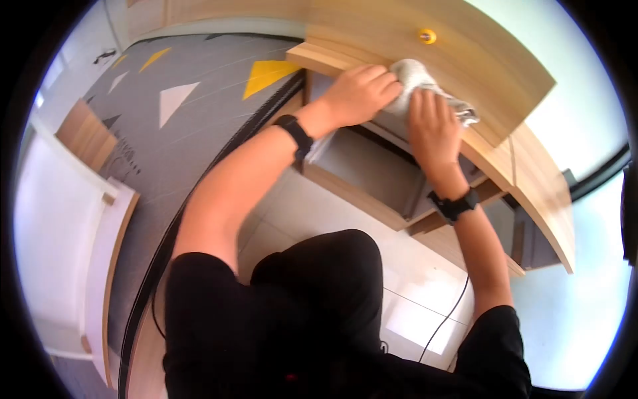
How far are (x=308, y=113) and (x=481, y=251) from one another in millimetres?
309

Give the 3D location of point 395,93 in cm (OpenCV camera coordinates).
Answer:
(9.4, -16.3, 22.9)

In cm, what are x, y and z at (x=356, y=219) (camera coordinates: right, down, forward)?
(10.3, 1.8, 68.9)

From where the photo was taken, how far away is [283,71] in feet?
1.07

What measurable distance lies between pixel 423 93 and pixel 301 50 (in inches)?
8.42

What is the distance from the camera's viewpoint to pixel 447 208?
27.0 cm

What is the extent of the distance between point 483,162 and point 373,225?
481mm

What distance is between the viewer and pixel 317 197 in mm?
681

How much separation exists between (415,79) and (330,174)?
0.46 metres

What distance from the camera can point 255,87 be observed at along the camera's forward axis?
0.31m

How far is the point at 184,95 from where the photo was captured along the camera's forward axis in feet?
1.00

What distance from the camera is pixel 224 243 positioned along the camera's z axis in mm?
186

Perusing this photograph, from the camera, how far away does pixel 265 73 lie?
32.2 centimetres

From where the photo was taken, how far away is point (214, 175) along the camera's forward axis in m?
0.20

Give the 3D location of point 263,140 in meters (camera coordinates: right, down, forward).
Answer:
(-0.075, -0.089, 0.228)

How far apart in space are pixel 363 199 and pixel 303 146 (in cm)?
43.9

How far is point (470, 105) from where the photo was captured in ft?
0.71
